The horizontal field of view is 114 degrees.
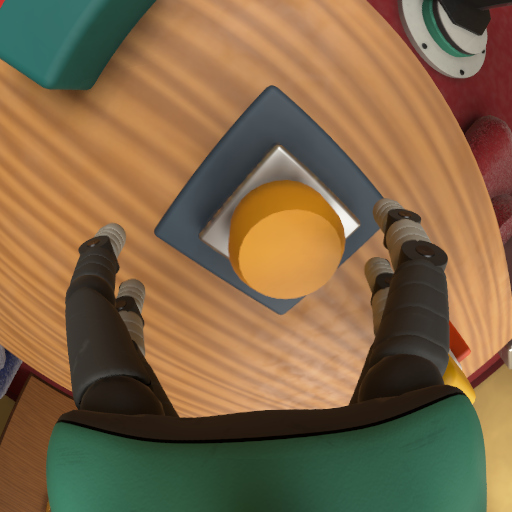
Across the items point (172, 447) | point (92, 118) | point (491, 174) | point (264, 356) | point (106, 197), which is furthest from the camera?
point (491, 174)

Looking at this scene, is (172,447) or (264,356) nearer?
(172,447)

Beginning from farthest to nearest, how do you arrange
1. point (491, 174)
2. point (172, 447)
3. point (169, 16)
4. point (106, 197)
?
point (491, 174), point (106, 197), point (169, 16), point (172, 447)

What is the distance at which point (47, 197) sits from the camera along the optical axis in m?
0.175

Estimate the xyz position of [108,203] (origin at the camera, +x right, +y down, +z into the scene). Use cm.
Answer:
(-12.1, -4.3, 18.5)

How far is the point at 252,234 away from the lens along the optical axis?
143 millimetres

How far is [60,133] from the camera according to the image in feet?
0.490

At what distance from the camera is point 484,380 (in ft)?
6.663

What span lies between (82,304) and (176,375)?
0.953 feet

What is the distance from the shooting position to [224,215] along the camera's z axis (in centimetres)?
17.6

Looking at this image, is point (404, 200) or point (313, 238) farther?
point (404, 200)

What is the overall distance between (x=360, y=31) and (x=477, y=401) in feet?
12.275

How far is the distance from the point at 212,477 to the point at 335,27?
0.221m

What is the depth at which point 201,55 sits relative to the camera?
13.4 centimetres

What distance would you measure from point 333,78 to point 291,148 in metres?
0.062

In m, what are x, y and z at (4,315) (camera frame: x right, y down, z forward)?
(-0.379, 0.090, 0.250)

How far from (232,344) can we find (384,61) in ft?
1.001

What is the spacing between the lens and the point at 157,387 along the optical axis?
0.083 m

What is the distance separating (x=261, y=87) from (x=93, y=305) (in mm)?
163

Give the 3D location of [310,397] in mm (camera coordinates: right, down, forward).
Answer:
(85, 221, 356)

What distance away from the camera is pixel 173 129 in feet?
0.527

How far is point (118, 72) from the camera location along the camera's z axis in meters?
0.133

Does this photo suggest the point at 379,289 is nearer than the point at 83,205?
Yes
